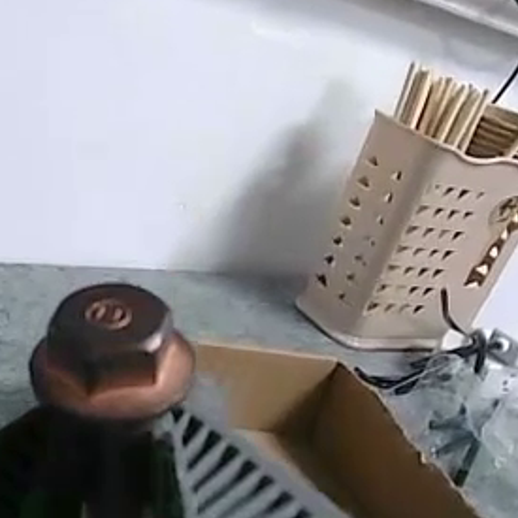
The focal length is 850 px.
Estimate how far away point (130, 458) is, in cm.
12.0
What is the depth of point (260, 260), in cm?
69.4
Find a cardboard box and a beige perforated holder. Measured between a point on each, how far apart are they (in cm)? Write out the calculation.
Cardboard box: pixel (302, 404), depth: about 45.6 cm
Beige perforated holder: pixel (432, 215), depth: about 59.7 cm
Difference across the image: about 16.3 cm
Depth difference = 59.7 - 45.6 = 14.1 cm
Total distance = sqrt(difference across the image^2 + depth difference^2) = sqrt(16.3^2 + 14.1^2) = 21.6 cm
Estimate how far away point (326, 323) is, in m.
0.64
